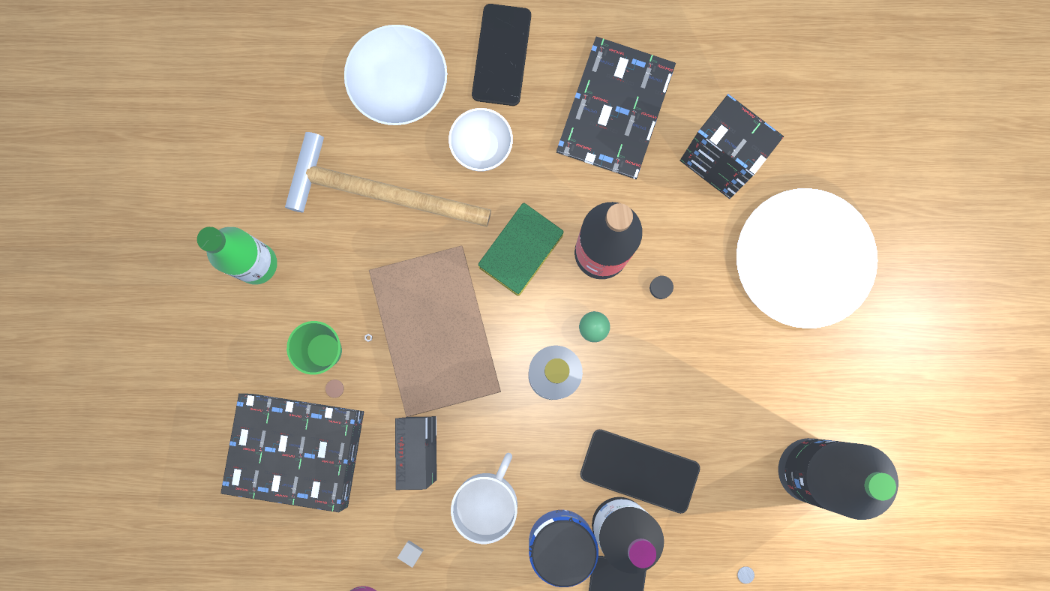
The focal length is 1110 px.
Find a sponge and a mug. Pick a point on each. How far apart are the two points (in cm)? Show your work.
Sponge: pixel (520, 249), depth: about 152.3 cm
Mug: pixel (485, 506), depth: about 151.9 cm
Difference in the image plane: about 35.7 cm
Depth difference = 152.3 - 151.9 = 0.4 cm
Total distance = sqrt(difference in the image plane^2 + depth difference^2) = sqrt(35.7^2 + 0.4^2) = 35.7 cm
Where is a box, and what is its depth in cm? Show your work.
Position in the image: (434, 331)
Opposite edges: (415, 258), (453, 404)
Size in pixels = sqrt((453 - 415)^2 + (404 - 258)^2) = 151 px
True size: about 20.8 cm
Distance = focal length * true size / size in pixels = 1110 * 20.8 / 151 = 152.9 cm
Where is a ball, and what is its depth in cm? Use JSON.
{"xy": [594, 326], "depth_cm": 150.5}
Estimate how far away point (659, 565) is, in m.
1.516
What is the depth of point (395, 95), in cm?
157.6
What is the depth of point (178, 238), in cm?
156.0
